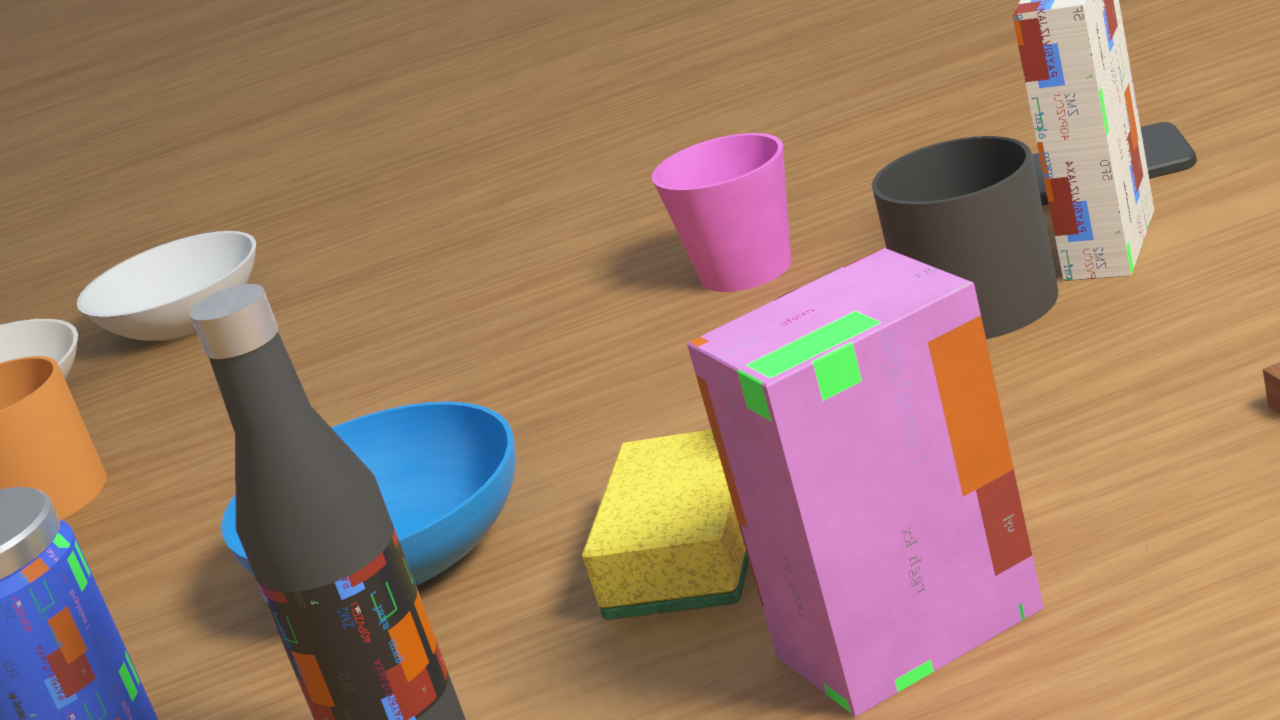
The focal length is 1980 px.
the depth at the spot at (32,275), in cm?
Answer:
The camera is 164 cm from the spot at (32,275).
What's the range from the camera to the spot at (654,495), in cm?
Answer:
Depth: 95 cm.
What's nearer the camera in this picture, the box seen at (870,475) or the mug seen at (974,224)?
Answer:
The nearer one is the box.
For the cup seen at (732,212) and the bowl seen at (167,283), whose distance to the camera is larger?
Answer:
The bowl sits farther back.
